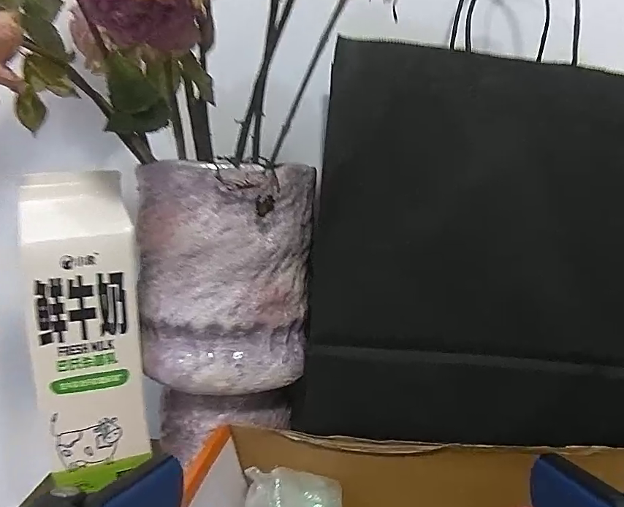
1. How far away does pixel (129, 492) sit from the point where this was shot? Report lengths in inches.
The camera is separated from pixel (129, 492) by 4.2 in.
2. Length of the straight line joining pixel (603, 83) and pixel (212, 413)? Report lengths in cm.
The actual distance between pixel (603, 83) and pixel (212, 413) is close to 34.3 cm.
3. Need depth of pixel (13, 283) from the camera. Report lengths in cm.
The camera sees pixel (13, 283) at a depth of 48.8 cm.
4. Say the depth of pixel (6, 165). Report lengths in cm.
The range from the camera to pixel (6, 165) is 47.4 cm.
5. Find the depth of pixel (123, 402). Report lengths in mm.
The range from the camera to pixel (123, 402) is 329 mm.
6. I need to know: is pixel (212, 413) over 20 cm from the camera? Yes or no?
Yes.
